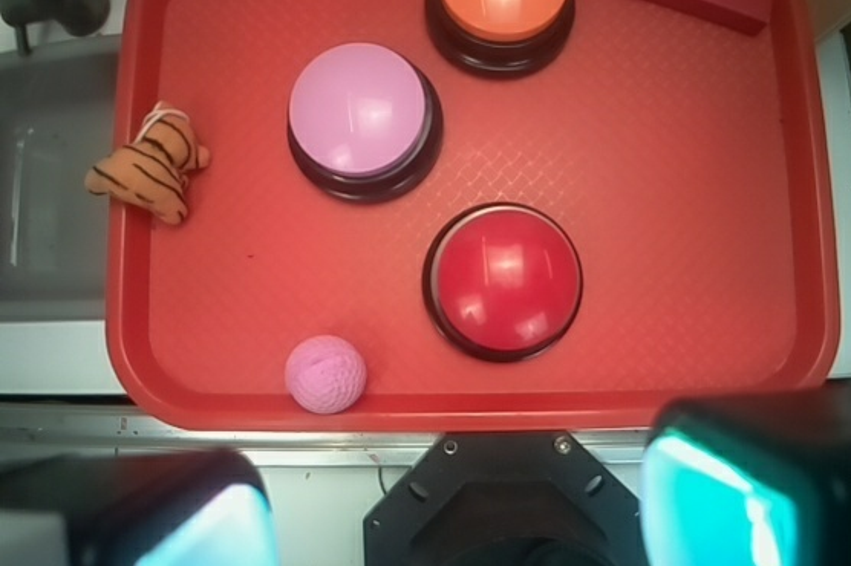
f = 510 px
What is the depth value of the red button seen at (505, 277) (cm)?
24.7
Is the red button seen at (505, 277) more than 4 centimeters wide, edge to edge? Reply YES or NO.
YES
